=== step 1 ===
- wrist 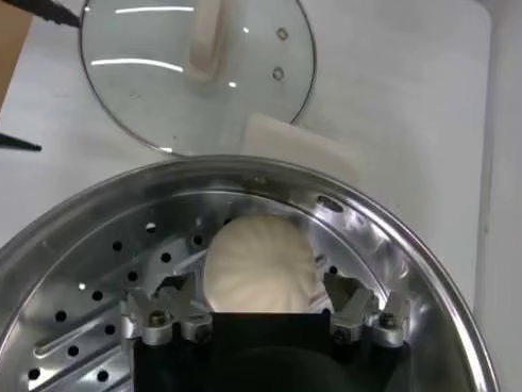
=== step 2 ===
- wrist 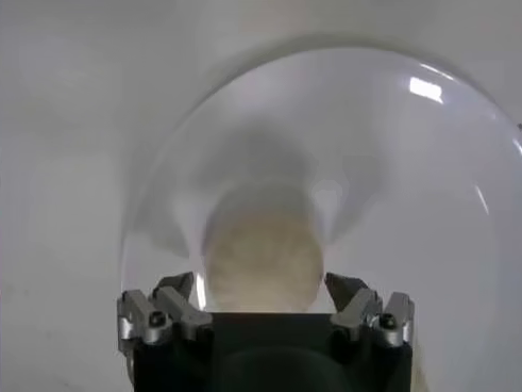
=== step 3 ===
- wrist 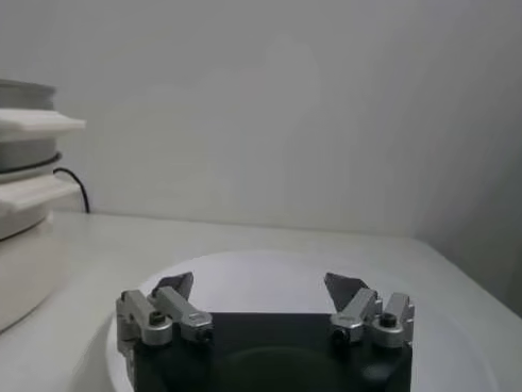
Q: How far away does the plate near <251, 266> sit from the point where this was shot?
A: approx. 441 millimetres
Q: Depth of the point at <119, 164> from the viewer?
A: approx. 643 millimetres
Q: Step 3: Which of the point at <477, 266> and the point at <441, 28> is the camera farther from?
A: the point at <477, 266>
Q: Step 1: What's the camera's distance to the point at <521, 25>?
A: approx. 511 millimetres
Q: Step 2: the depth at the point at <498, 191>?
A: approx. 266 millimetres
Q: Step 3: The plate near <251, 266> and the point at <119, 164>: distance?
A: approx. 353 millimetres
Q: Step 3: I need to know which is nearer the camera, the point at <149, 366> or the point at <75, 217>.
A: the point at <149, 366>
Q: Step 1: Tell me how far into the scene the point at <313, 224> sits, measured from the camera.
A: approx. 252 millimetres
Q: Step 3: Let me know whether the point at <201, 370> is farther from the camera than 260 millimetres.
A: no
